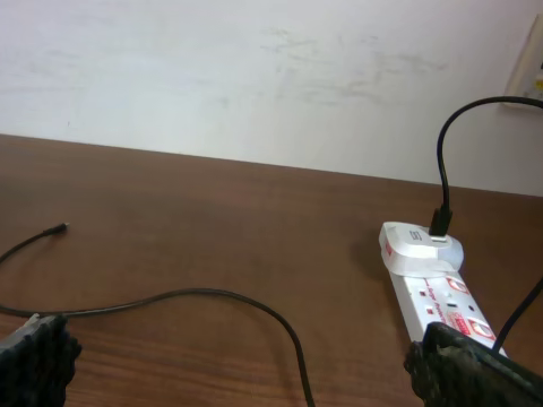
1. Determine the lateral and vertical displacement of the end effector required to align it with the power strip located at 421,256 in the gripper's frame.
right: 16.2 centimetres, down: 11.8 centimetres
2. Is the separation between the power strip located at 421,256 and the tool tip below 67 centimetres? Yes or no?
yes
